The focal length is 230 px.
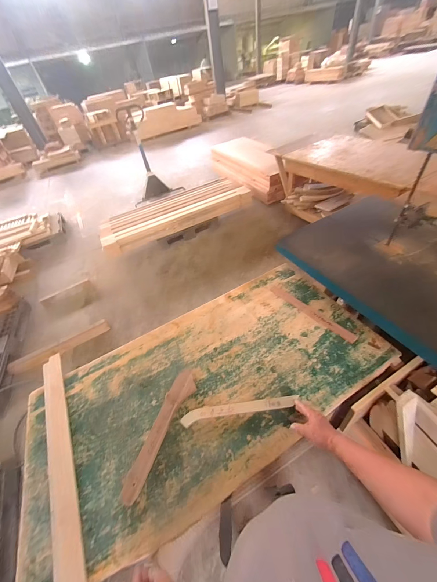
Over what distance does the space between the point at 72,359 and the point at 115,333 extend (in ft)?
1.24

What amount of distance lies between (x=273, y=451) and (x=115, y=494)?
0.46 meters

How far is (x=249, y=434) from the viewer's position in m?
0.69

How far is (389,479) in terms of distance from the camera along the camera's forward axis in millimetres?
409

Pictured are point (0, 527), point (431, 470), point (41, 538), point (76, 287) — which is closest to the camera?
point (41, 538)

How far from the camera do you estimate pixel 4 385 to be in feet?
5.86

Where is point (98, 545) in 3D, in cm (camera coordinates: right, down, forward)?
(-30.1, 63.8, 57.0)

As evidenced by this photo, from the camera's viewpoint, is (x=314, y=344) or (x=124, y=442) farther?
(x=314, y=344)

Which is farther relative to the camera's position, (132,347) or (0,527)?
(0,527)

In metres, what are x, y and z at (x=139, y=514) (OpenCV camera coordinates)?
(-0.208, 0.587, 0.599)

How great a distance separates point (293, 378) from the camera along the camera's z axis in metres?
0.79

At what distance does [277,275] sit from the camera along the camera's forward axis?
1.15 meters

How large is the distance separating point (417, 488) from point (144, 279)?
8.173 ft

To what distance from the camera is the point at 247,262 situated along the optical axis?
2626mm

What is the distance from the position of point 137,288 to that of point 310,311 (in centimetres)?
192.0

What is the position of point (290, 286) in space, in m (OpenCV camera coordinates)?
(0.338, -0.020, 1.079)

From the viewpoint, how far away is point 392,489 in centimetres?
39.7

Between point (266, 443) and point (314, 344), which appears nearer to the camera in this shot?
point (266, 443)

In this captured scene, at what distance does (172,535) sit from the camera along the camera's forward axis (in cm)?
55.8

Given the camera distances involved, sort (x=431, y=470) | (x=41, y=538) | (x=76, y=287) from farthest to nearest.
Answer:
(x=76, y=287), (x=431, y=470), (x=41, y=538)

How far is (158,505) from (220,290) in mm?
1839

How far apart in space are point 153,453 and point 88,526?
0.700 ft

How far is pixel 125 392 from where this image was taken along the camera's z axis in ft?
2.74
